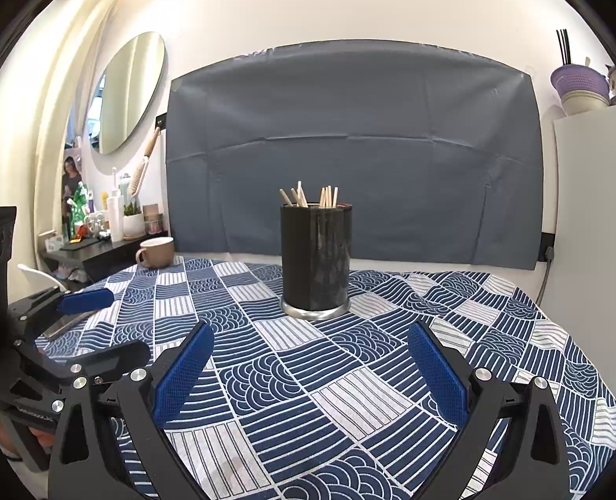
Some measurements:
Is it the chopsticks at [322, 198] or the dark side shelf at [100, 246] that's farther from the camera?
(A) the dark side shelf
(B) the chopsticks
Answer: A
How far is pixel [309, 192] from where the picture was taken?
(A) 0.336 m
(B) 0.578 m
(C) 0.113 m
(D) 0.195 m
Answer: B
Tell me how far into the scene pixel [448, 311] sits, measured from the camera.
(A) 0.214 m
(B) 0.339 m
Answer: B
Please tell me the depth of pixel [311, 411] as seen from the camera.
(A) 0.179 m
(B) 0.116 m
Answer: A
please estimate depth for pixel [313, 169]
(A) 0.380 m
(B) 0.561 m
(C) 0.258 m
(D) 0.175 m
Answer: B
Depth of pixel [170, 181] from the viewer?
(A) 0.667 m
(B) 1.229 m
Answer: A
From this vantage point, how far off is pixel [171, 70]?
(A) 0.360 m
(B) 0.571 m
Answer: B
